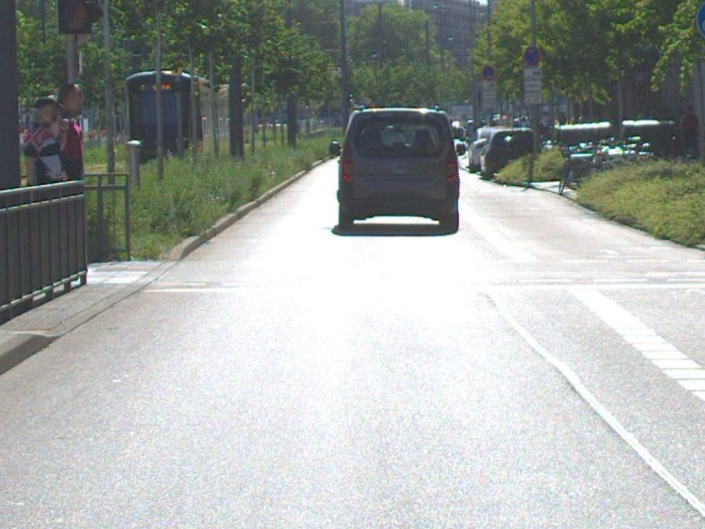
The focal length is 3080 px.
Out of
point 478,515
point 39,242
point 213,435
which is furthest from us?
point 39,242

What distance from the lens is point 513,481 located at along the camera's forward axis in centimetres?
1277

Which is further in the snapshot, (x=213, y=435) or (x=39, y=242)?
(x=39, y=242)

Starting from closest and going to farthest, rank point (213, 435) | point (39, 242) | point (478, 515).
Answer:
1. point (478, 515)
2. point (213, 435)
3. point (39, 242)

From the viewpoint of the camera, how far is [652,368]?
1848cm

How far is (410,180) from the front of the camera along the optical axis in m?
44.2

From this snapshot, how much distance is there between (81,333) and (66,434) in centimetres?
646

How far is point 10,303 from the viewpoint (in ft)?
71.7

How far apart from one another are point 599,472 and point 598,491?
0.40 metres

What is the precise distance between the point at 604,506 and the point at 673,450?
6.74 feet

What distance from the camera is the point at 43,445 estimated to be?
556 inches

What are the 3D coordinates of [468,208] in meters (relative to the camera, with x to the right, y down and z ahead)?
(1.70, -0.81, 44.93)

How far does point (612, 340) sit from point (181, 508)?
29.2ft

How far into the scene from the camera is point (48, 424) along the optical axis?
15218 mm

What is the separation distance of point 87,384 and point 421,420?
2932 mm

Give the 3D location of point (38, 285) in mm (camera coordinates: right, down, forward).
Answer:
(-2371, 153, 23294)

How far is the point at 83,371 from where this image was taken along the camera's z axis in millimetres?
18104

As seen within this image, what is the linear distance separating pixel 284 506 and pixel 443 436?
8.83 ft

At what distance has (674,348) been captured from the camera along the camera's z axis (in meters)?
19.9

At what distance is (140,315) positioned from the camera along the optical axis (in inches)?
930

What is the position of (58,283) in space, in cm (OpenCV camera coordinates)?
(-232, 14, 2442)

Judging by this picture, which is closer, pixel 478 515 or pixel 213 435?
pixel 478 515
